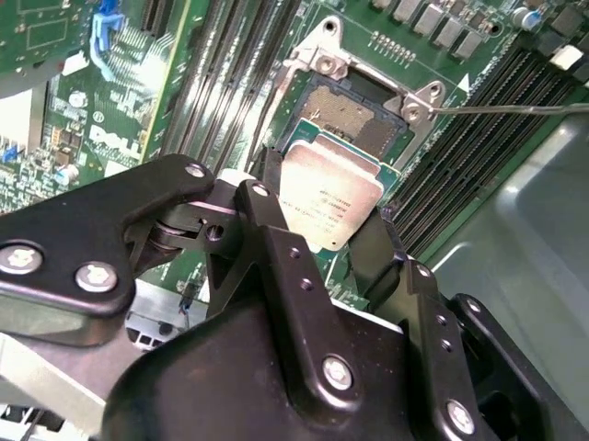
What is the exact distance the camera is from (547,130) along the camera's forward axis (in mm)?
176

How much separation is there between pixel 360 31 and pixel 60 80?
141 millimetres

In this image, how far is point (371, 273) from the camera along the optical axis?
133 millimetres

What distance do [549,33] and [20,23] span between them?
0.598 ft

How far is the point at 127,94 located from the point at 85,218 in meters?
0.13

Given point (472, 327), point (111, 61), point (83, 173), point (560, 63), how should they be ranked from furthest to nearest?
1. point (83, 173)
2. point (111, 61)
3. point (560, 63)
4. point (472, 327)

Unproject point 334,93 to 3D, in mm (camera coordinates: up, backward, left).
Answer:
(58, -167, -19)

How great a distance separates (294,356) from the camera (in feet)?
0.20

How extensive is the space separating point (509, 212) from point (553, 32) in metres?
0.08

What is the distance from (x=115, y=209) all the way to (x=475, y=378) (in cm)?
10.2

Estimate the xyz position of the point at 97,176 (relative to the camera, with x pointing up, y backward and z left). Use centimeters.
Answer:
(2.3, -20.0, 10.8)

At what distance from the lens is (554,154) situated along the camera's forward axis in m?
0.18

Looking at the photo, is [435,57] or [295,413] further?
[435,57]

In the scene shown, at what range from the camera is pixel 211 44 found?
158 millimetres

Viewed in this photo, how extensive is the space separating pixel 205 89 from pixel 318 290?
0.416 ft

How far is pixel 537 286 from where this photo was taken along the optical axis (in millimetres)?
155

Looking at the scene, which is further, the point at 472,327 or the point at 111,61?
the point at 111,61

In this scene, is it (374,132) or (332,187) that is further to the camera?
(374,132)

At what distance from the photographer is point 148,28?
148mm

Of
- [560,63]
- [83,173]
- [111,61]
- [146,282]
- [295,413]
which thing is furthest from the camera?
[146,282]

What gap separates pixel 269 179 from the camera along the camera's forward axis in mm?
123

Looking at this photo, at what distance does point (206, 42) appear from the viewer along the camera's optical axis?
0.16m

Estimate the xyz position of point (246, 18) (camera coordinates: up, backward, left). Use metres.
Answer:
(0.084, -0.153, 0.020)
